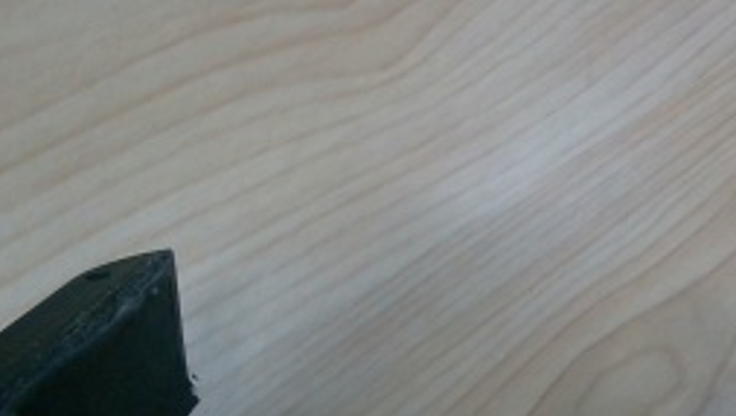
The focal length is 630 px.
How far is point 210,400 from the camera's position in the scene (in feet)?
0.394

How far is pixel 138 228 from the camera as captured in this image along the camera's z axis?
14.1cm

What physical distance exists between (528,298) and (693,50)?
85 mm

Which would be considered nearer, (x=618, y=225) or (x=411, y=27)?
(x=618, y=225)

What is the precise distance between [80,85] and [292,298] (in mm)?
82

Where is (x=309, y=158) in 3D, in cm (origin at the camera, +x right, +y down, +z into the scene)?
(-1.3, -1.1, 14.9)

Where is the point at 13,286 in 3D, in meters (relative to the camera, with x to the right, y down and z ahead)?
(-0.073, 0.017, 0.136)

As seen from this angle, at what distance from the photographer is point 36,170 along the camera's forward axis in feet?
0.498

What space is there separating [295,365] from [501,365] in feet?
0.132

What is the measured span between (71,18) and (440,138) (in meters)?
0.105

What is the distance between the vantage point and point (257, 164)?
149 millimetres

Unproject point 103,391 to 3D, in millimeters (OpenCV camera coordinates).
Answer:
(-30, 21, 73)

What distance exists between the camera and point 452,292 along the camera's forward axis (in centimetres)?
12.8

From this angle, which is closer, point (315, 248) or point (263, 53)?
point (315, 248)

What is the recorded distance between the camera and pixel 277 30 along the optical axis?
0.171 m

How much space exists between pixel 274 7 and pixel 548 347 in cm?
11.5

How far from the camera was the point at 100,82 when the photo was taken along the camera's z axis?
16.5 cm

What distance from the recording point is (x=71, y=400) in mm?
68

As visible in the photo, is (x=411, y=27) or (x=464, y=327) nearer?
(x=464, y=327)

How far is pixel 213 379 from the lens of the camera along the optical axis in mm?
122

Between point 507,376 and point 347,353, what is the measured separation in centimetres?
3.1
